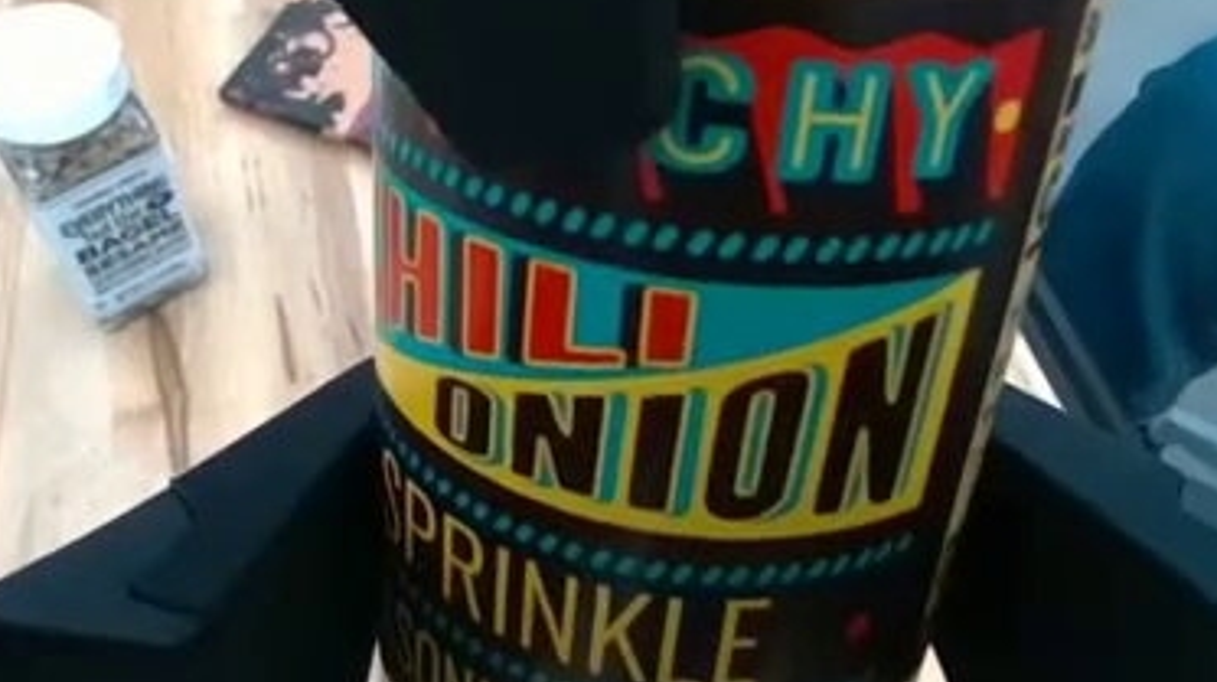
**Question:** I'm about to grab the white-lidded jar. How wide is it? Answer in mm.
**Answer:** 41 mm

**Question:** Tell me the distance from the camera to the white-lidded jar. Answer in mm.
**Answer:** 294 mm

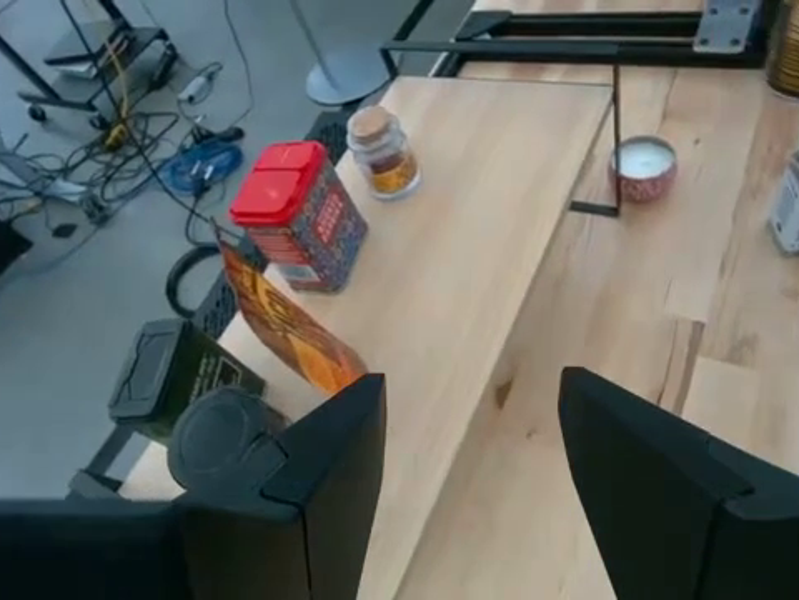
**Question:** I'm about to grab the tan-lidded spice jar at (378, 142). How wide is it? Answer in mm.
**Answer:** 38 mm

**Question:** Tell me the distance from the camera to the tan-lidded spice jar at (378, 142). Answer in mm.
**Answer:** 371 mm

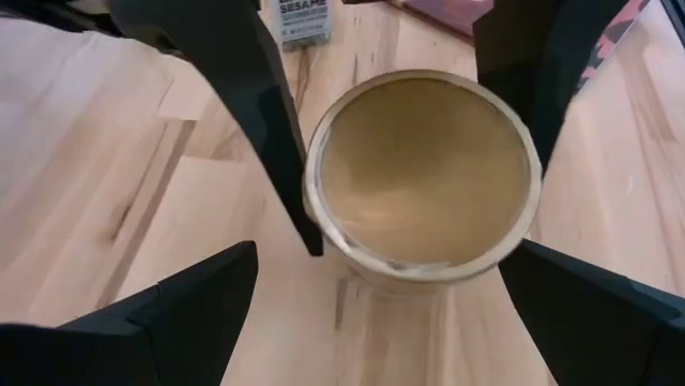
**Question:** I'm about to grab the tan-lidded jar. How wide is it? Answer in mm.
**Answer:** 59 mm

**Question:** Tell me the distance from the camera to the tan-lidded jar. Answer in mm.
**Answer:** 96 mm

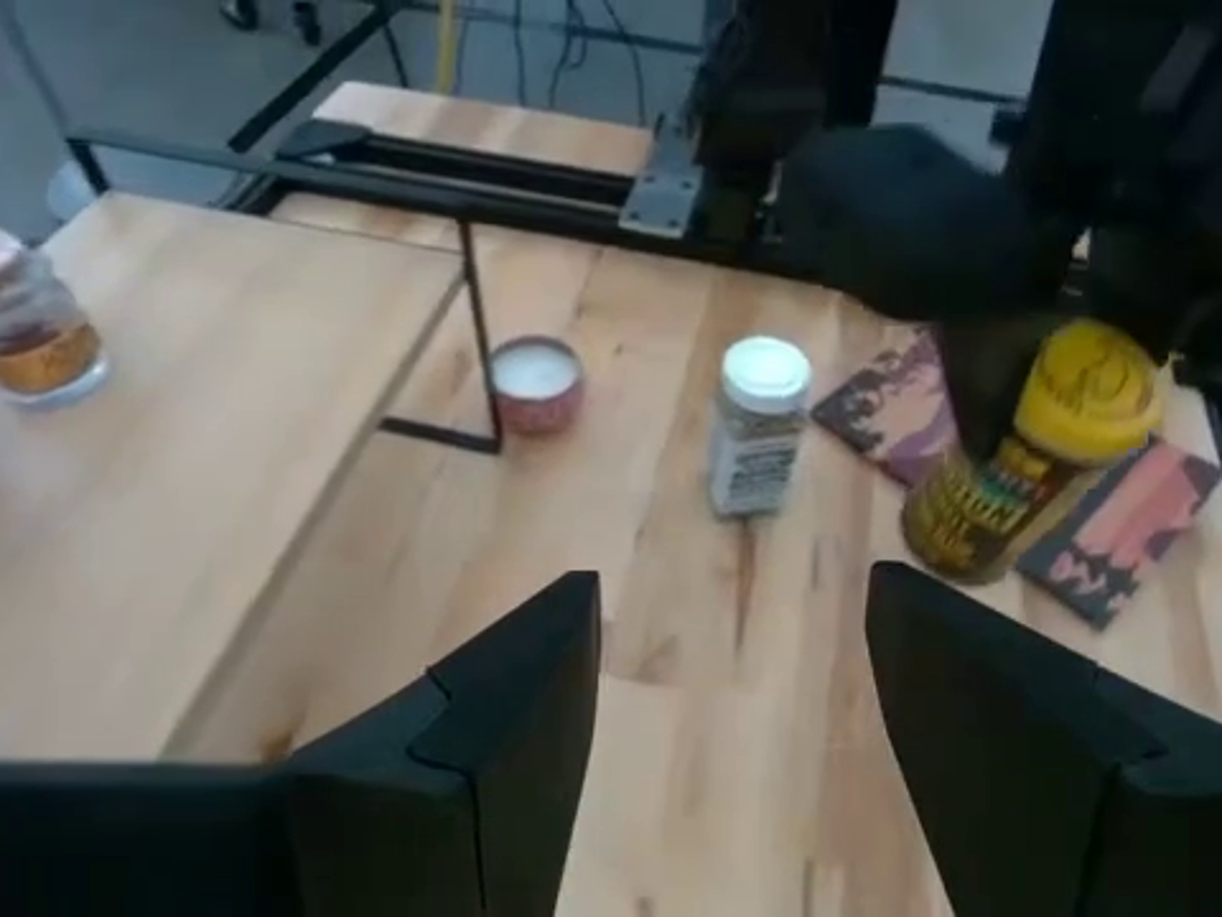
**Question:** I'm about to grab the lid at (765, 360). How wide is it? Answer in mm.
**Answer:** 45 mm

**Question:** Tell me the distance from the camera to the lid at (765, 360). Answer in mm.
**Answer:** 426 mm

